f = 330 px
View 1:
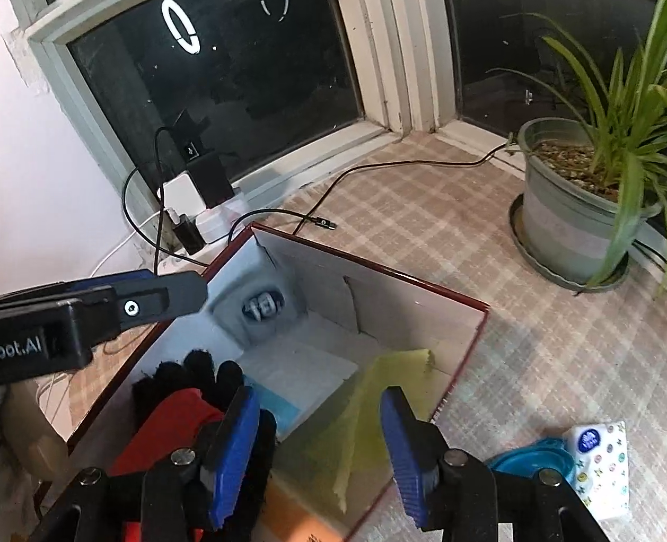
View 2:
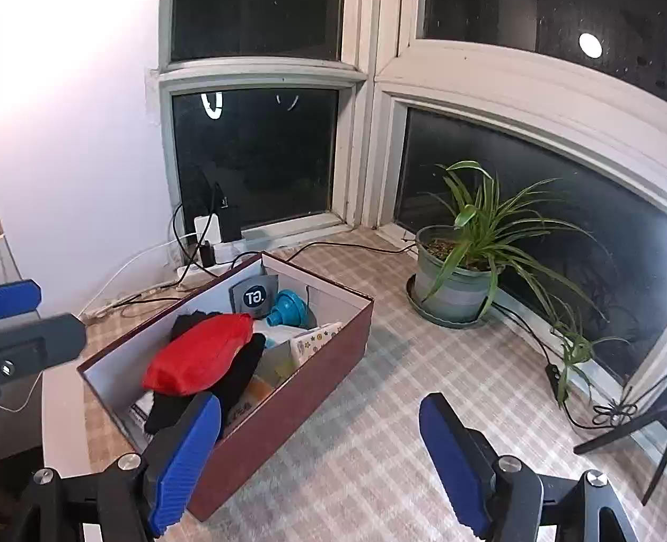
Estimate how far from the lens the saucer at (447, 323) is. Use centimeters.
As far as I can tell, the saucer at (447, 323) is 50.9 cm from the camera.
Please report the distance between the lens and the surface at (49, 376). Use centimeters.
From where the picture was taken, the surface at (49, 376) is about 34.1 cm away.
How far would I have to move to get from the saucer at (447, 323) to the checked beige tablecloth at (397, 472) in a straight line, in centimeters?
Measured point to point, the saucer at (447, 323) and the checked beige tablecloth at (397, 472) are 27.2 cm apart.
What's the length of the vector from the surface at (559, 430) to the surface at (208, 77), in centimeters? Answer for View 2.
distance from the surface at (559, 430) to the surface at (208, 77) is roughly 76.3 cm
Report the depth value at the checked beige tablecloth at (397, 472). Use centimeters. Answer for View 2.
Measured from the camera, the checked beige tablecloth at (397, 472) is 30.2 cm away.
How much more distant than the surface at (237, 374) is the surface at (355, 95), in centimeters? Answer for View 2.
Relative to the surface at (237, 374), the surface at (355, 95) is further back by 32.6 cm.
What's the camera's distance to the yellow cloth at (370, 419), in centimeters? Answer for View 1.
The depth of the yellow cloth at (370, 419) is 19.7 cm.
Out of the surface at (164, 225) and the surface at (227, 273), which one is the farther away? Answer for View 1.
Checking the surface at (164, 225) against the surface at (227, 273), the farther from the camera turns out to be the surface at (164, 225).
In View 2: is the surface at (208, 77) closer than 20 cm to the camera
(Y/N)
N
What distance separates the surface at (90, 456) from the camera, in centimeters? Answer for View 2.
In camera coordinates, the surface at (90, 456) has a depth of 26.1 cm.
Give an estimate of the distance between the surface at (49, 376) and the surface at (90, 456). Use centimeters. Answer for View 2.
A straight line from the surface at (49, 376) to the surface at (90, 456) would be 18.0 cm long.
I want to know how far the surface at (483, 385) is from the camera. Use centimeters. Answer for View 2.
The camera sees the surface at (483, 385) at a depth of 41.3 cm.
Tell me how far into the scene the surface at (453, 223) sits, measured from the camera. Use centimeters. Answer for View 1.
The surface at (453, 223) sits 35.2 cm from the camera.
